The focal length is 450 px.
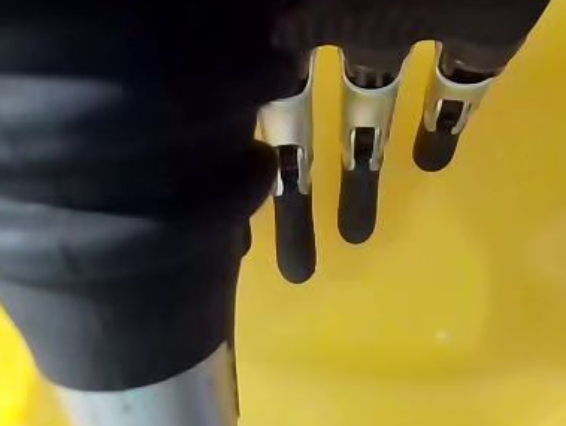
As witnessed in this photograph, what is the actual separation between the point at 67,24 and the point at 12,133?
1.3 centimetres

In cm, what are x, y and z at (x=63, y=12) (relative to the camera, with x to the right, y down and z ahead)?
(-1.9, -1.8, 4.3)

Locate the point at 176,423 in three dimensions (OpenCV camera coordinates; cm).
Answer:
(-1.5, 3.0, 6.2)

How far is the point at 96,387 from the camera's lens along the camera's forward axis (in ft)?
0.192

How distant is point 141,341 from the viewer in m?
0.056

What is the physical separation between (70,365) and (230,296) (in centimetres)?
2.2

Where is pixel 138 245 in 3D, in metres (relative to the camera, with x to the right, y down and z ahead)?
(-0.017, 0.004, 0.053)

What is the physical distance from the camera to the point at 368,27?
0.069 meters

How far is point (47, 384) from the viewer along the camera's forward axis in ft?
0.509

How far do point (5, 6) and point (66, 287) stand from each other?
0.029m

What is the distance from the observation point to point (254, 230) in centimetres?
16.1

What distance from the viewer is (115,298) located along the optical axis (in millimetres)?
54

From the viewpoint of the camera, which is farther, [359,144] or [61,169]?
[359,144]

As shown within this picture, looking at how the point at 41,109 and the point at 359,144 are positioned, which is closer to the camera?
the point at 41,109

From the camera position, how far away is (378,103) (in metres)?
0.113

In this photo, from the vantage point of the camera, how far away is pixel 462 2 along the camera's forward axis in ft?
0.223

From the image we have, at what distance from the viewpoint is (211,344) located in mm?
62

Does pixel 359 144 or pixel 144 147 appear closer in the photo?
pixel 144 147
